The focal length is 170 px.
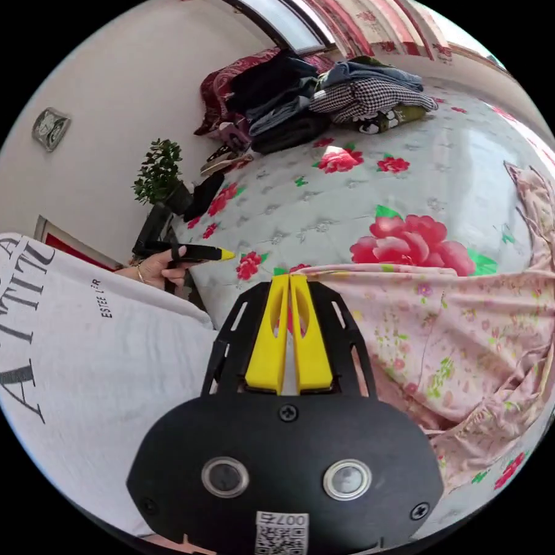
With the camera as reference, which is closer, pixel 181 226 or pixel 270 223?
pixel 270 223

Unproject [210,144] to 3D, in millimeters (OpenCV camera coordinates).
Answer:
(-577, -1126, 1143)

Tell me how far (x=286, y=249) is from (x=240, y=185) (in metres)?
0.52

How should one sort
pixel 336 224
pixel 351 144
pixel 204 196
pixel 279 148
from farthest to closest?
pixel 204 196
pixel 279 148
pixel 351 144
pixel 336 224

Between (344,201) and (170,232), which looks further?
(170,232)

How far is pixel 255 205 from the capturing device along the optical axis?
54.4cm

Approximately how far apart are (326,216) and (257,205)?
10.59 inches

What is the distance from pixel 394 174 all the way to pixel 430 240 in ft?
0.66

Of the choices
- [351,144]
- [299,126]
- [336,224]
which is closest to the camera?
[336,224]

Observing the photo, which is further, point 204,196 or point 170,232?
point 170,232

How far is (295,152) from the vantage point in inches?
23.36

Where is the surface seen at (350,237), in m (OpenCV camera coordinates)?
(0.139, -0.077, 0.305)

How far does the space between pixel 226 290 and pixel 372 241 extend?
0.35 meters

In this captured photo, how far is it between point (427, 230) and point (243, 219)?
49.8 cm

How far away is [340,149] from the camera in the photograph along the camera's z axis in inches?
17.88

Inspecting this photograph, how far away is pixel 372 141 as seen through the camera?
39.7 cm

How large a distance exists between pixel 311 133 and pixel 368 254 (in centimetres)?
61.5

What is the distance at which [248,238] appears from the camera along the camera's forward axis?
47.8 cm

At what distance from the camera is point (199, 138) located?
1070 millimetres

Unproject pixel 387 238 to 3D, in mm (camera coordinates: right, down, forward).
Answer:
(192, -69, 262)

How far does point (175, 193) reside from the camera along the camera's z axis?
2.837ft

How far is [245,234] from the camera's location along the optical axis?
49.7 centimetres

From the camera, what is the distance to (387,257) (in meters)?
0.25
